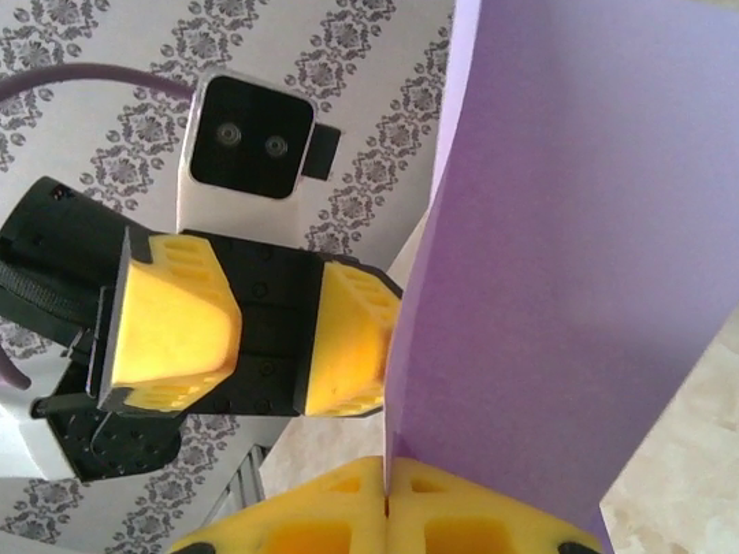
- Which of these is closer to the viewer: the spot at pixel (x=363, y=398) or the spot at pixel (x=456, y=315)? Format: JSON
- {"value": "spot at pixel (x=456, y=315)"}
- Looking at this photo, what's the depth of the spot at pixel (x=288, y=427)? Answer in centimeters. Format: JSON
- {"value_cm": 72.0}
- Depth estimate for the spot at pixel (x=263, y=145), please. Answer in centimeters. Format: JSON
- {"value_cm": 20.6}
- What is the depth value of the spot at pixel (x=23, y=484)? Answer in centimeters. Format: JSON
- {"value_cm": 69.7}
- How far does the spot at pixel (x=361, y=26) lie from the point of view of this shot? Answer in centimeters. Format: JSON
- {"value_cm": 69.2}
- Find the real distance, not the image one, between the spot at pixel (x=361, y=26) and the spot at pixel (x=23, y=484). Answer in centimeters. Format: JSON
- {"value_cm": 73.6}
